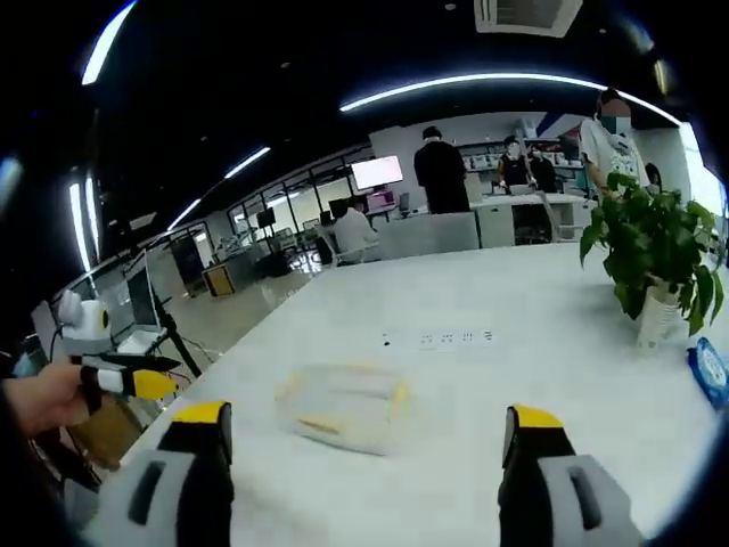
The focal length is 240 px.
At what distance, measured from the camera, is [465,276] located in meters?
0.70

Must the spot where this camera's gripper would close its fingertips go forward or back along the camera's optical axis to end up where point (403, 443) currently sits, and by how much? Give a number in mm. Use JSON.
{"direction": "forward", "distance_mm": 143}

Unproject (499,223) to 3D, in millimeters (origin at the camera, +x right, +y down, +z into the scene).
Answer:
(1488, -755, 2303)

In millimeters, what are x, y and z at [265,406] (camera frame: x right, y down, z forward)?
(-193, 221, 395)

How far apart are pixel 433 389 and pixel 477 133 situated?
514.4cm

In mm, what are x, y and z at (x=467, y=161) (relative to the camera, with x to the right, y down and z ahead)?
(2012, -2586, 3938)

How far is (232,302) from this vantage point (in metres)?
3.94

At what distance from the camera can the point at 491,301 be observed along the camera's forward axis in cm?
53.2

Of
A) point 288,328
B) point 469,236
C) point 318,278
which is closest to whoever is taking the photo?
point 288,328

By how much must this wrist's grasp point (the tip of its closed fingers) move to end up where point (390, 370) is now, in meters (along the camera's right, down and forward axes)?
(0.032, 0.089, 0.291)

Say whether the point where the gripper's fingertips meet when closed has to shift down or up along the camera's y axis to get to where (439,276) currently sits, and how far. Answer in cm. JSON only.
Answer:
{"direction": "up", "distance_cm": 10.5}

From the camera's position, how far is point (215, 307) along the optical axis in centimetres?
403.3

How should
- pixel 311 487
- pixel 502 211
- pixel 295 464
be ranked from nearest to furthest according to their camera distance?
pixel 311 487 → pixel 295 464 → pixel 502 211

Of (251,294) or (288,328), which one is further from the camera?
(251,294)

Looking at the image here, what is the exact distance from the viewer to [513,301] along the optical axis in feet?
1.64

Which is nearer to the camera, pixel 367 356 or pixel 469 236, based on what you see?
pixel 367 356

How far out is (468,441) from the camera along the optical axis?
0.24m

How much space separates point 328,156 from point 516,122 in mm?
4397

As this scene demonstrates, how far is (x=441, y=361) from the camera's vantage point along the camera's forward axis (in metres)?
0.40

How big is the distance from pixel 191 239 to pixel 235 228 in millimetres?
1369

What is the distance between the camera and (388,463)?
24.8cm

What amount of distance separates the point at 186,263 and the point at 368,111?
5694 mm

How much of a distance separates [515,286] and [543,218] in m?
2.98

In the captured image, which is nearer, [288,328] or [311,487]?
[311,487]

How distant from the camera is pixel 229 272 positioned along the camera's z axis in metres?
4.31

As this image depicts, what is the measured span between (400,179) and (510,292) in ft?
8.84

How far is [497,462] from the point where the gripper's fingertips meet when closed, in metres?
0.22
